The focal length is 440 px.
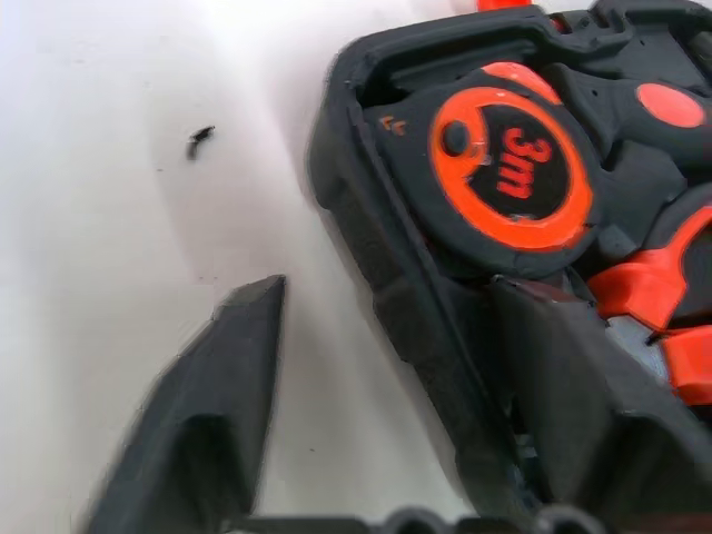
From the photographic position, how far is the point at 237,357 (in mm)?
73

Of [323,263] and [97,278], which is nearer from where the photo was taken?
[97,278]

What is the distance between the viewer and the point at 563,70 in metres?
0.14

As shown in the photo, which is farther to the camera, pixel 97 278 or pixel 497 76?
pixel 497 76

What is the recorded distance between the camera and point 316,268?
0.11 meters

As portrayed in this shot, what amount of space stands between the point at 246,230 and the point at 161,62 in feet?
0.17

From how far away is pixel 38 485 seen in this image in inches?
3.17

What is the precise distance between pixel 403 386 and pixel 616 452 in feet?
0.18

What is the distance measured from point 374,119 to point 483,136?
2.8cm

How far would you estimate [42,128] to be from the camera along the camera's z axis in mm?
101

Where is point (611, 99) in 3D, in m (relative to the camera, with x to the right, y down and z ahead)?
(0.081, -0.053, 0.137)

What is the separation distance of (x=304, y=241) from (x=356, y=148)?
0.03m

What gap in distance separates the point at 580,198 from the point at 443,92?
4.4 cm

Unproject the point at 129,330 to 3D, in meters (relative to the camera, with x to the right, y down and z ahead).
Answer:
(-0.048, 0.014, 0.093)

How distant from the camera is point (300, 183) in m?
0.12

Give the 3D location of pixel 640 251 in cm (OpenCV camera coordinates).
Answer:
(7.9, -0.4, 12.1)

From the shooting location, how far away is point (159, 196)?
0.346 ft

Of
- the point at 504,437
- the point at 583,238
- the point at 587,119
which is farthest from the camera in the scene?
the point at 587,119

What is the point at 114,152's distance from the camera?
0.10m

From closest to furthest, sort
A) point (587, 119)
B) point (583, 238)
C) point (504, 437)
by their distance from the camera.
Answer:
point (504, 437)
point (583, 238)
point (587, 119)

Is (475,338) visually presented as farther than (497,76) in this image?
No

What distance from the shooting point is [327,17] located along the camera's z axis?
144 mm

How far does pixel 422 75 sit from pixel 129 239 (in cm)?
8.2
